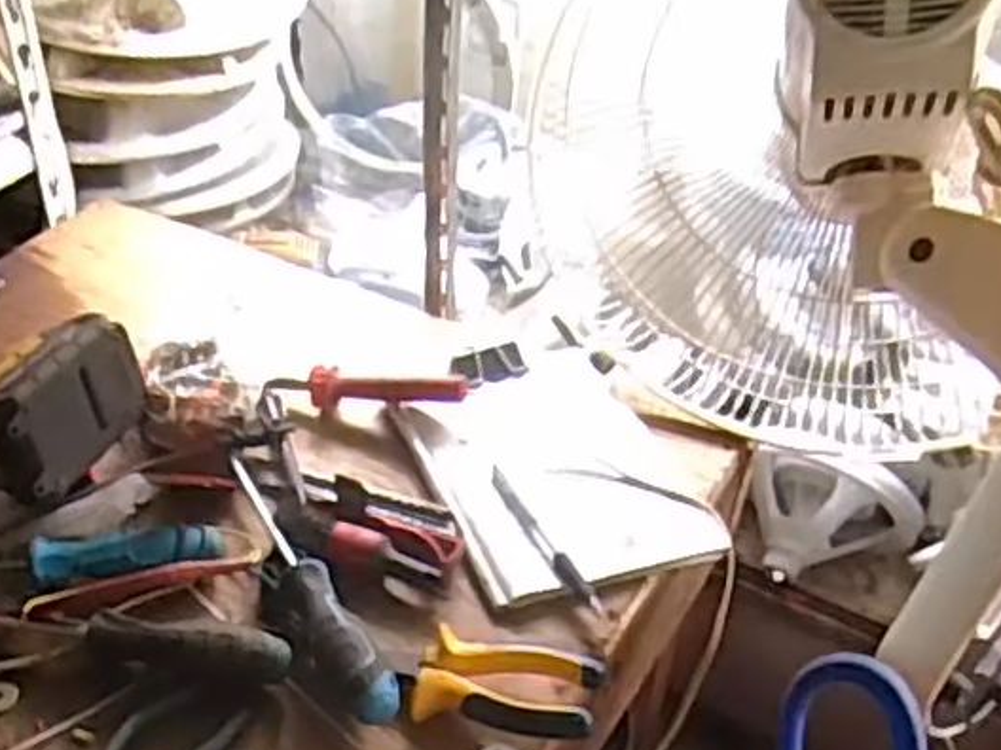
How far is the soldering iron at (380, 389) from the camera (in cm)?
80.9
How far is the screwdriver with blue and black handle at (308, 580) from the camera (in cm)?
69.1
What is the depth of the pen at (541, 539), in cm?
71.2
